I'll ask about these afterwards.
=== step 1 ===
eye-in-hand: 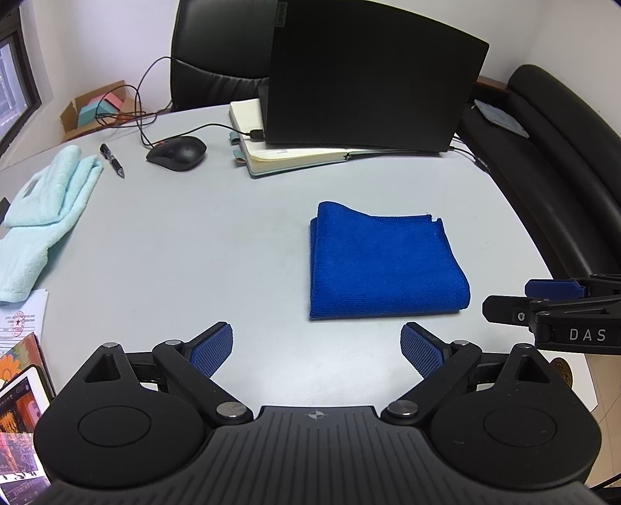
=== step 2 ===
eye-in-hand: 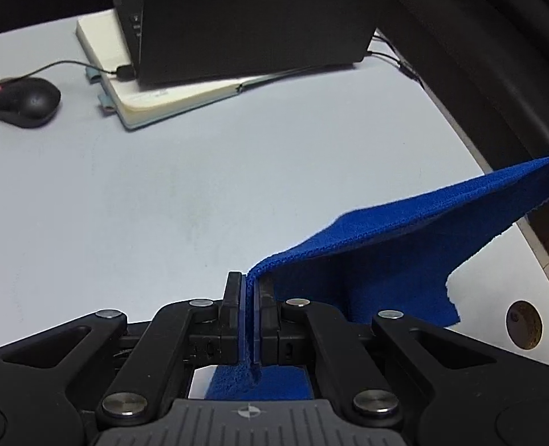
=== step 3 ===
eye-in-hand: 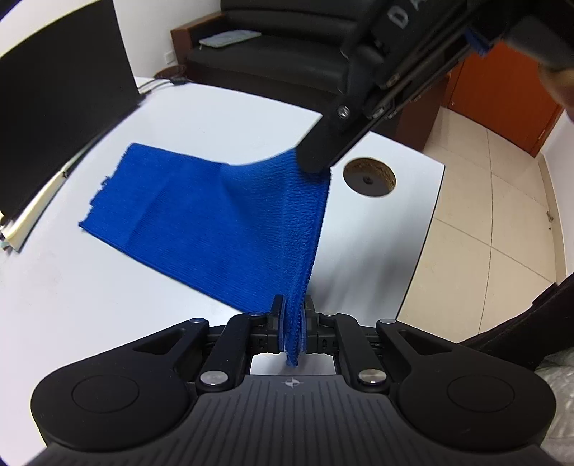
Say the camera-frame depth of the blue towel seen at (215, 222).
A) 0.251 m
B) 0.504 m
A) 0.251 m
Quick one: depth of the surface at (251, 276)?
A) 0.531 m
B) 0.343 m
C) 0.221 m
C) 0.221 m
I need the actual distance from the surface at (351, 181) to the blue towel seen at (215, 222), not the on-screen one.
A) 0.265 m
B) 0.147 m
B) 0.147 m
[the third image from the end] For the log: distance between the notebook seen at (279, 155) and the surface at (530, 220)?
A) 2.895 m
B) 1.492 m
B) 1.492 m
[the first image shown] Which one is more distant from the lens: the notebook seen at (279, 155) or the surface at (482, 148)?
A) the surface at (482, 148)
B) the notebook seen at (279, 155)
A) the surface at (482, 148)
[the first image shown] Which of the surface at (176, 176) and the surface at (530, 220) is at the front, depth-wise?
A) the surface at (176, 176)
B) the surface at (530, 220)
A) the surface at (176, 176)
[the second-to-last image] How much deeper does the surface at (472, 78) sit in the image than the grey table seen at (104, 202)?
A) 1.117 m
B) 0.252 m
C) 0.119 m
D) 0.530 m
A) 1.117 m
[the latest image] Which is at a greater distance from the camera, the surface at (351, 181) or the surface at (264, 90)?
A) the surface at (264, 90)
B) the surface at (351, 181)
A) the surface at (264, 90)
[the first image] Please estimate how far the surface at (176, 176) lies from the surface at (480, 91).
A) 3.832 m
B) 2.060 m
B) 2.060 m
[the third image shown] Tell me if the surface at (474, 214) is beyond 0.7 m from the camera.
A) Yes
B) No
A) Yes
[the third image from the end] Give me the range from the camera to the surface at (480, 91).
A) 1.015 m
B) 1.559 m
B) 1.559 m
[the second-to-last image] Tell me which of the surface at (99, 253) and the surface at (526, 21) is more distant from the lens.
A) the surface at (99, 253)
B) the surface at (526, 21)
B) the surface at (526, 21)
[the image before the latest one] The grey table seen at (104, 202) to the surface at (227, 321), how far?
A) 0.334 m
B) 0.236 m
A) 0.334 m
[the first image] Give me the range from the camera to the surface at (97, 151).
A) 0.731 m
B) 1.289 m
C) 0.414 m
C) 0.414 m
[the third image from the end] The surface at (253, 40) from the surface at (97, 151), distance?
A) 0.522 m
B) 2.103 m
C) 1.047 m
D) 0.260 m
A) 0.522 m
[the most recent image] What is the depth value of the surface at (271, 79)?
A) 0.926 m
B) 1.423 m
B) 1.423 m
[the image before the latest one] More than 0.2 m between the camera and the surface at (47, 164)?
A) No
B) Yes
B) Yes
